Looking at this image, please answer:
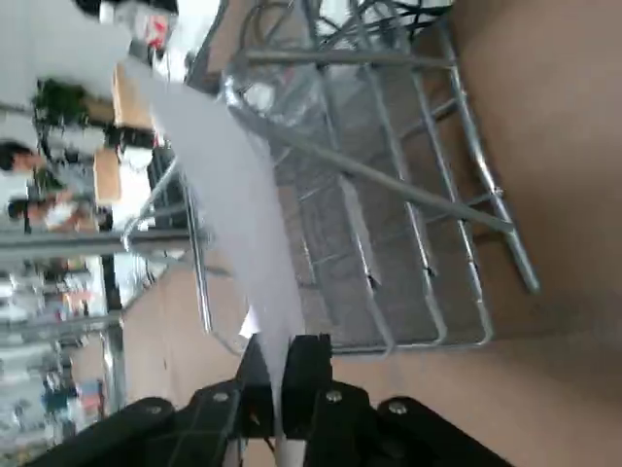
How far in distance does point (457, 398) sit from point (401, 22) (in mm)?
412

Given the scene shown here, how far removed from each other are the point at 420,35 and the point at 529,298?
29.1cm

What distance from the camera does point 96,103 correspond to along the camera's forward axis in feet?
16.11

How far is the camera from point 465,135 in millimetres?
365

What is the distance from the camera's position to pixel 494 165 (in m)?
0.35

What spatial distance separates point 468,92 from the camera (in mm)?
365

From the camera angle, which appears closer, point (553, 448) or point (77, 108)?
point (553, 448)

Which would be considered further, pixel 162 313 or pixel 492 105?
pixel 162 313

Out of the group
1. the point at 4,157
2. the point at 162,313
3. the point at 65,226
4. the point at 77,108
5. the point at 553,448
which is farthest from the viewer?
the point at 77,108

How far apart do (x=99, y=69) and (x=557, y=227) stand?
18.365 ft

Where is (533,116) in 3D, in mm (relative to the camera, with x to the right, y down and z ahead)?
(188, -104, 319)

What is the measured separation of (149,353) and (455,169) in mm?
1368

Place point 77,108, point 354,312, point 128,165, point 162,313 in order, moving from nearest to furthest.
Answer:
point 354,312, point 162,313, point 128,165, point 77,108

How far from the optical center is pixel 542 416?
0.32m

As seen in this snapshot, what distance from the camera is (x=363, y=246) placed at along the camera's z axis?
0.22 m

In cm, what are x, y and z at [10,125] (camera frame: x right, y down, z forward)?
(-379.4, -140.5, 465.7)

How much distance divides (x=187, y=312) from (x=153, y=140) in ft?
2.15

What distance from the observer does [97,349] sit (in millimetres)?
2526

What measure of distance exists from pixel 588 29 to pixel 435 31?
0.14m

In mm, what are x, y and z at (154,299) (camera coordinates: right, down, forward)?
(-562, 217, 1316)

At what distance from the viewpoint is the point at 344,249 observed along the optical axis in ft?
1.67

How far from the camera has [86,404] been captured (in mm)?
2459

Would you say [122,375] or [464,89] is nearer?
[464,89]
